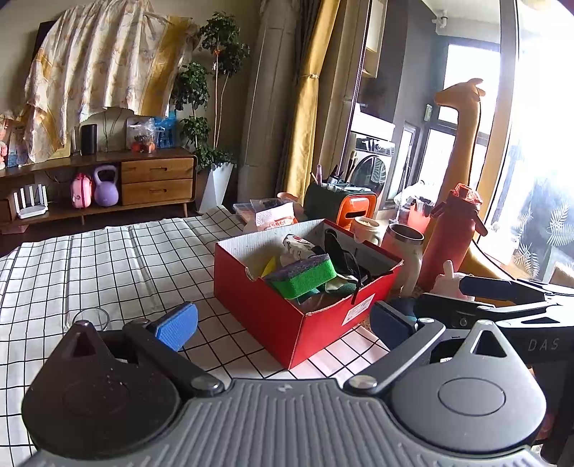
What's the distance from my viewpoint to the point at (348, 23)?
1.35m
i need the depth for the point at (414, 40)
1.82m
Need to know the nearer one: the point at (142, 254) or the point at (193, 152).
The point at (142, 254)
